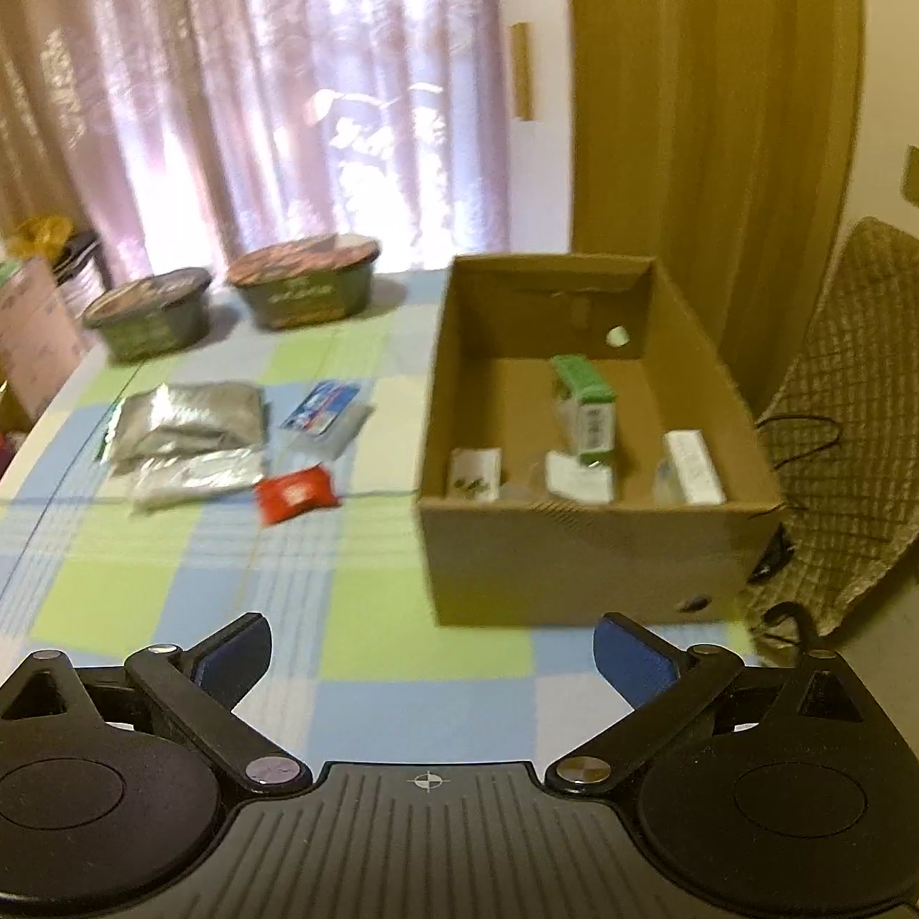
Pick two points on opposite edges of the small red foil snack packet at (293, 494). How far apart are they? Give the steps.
Real span ≈ 6.8 cm
Endpoints: (258, 505), (331, 484)
Apparent span = √((331 - 258)² + (505 - 484)²) = 76 px
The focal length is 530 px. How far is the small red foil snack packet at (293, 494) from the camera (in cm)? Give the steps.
Depth = focal length × real span / apparent span = 530 × 6.8 / 76 = 47.4 cm
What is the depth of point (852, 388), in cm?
59.7
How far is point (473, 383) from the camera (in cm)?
54.6
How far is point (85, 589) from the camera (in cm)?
41.2
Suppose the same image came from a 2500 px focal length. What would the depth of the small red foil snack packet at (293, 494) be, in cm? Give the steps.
Depth = focal length × real span / apparent span = 2500 × 6.8 / 76 = 223.7 cm
